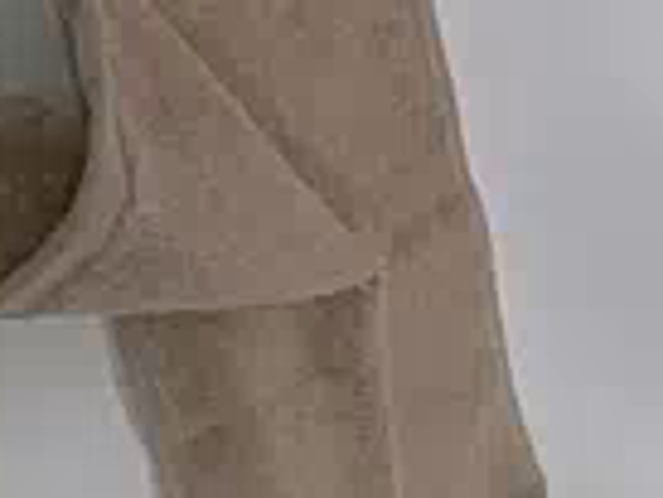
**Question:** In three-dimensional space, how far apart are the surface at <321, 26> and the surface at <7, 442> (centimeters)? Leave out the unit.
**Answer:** 16.7

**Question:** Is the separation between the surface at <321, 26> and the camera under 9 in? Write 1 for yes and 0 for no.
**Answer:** 0

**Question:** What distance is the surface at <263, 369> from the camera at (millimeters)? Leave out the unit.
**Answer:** 372

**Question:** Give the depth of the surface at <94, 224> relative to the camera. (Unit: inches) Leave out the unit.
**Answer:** 9.4

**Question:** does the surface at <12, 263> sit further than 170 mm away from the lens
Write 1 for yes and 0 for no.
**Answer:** 1

